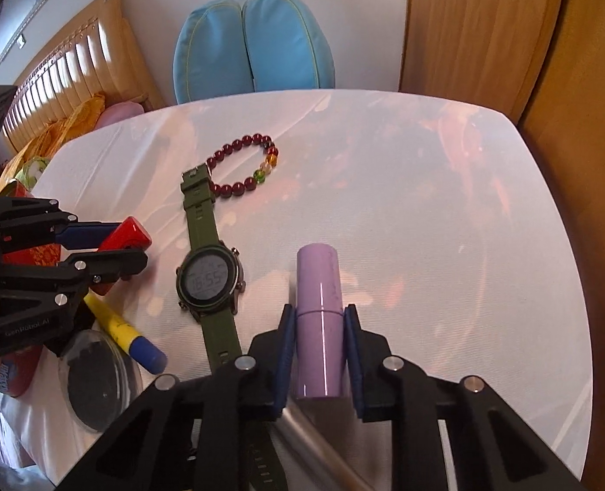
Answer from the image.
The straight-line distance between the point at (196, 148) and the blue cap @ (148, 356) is 202 mm.
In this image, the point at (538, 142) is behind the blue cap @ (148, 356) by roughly 78 mm.
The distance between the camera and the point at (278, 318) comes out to 154 mm.
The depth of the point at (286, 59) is 548 mm.
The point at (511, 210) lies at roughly 169 mm from the camera.
